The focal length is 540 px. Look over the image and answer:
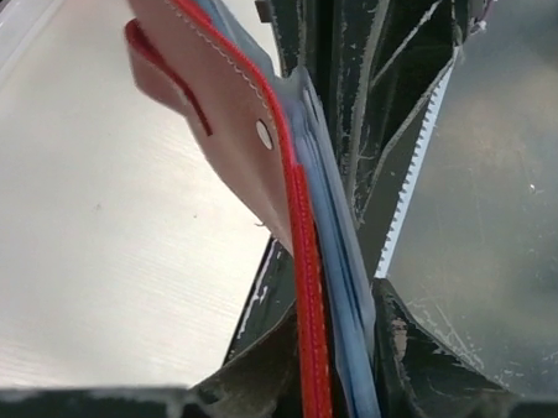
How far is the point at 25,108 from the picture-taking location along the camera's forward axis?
1.404 ft

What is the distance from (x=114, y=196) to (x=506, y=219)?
436mm

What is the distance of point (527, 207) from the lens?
62.9 centimetres

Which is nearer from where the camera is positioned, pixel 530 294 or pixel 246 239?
pixel 246 239

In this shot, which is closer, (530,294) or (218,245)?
(218,245)

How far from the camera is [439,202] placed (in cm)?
57.5

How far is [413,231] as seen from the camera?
55.8cm

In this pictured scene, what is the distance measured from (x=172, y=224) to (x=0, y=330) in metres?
0.143

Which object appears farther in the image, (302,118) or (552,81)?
(552,81)

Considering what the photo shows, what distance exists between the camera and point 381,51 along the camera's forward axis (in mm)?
147

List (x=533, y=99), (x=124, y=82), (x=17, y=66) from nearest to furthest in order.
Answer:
(x=17, y=66) < (x=124, y=82) < (x=533, y=99)

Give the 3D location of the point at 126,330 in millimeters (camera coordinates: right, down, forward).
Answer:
(-119, 97, 444)

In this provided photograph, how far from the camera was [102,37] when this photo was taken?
1.486 feet

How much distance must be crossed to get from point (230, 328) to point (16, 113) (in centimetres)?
23.7

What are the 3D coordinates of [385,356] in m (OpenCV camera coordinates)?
(0.018, 0.025, 0.088)

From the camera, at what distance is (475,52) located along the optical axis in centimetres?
61.0

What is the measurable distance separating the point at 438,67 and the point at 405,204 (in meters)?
0.398

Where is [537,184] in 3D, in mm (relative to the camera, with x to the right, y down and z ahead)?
(328, -31, 640)

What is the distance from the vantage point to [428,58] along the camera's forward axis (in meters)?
0.168

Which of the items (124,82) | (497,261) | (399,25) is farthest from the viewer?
(497,261)

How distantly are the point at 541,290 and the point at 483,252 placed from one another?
111 millimetres

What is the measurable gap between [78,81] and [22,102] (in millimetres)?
43

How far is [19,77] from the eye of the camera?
1.405ft
